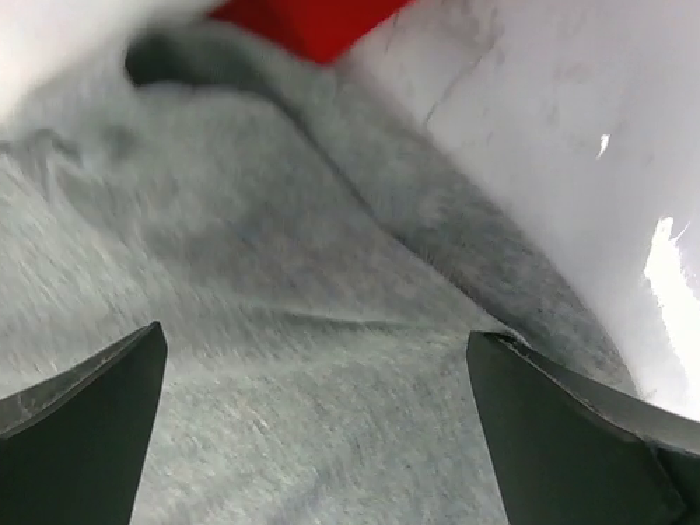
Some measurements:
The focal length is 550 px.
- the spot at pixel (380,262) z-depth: 14.7 cm
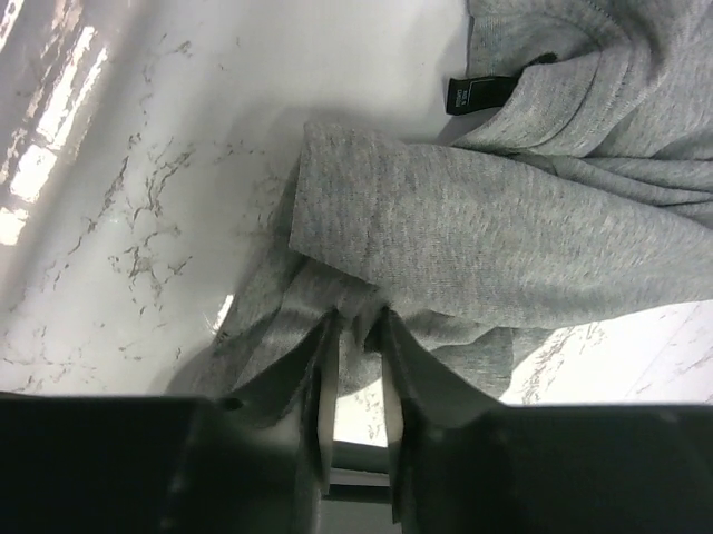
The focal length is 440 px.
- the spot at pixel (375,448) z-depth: 21.9 cm
